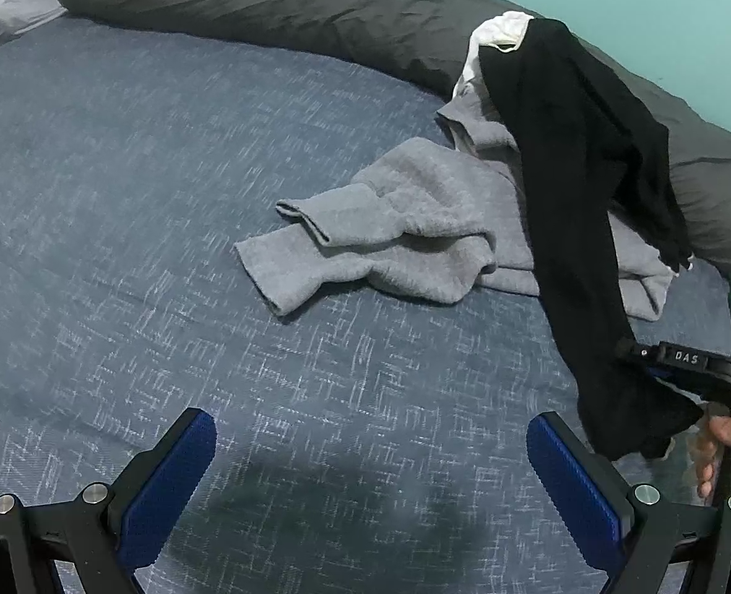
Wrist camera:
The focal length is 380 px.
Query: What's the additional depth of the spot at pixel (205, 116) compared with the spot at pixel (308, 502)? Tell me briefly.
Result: by 16.3 cm
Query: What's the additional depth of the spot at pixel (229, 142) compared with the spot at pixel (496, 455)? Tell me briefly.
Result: by 9.8 cm
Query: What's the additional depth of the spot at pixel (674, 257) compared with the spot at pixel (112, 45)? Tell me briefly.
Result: by 6.7 cm
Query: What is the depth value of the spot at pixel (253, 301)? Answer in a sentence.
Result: It's roughly 24.1 cm from the lens.
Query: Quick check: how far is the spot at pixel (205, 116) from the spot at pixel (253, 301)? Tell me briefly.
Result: ~24.2 cm
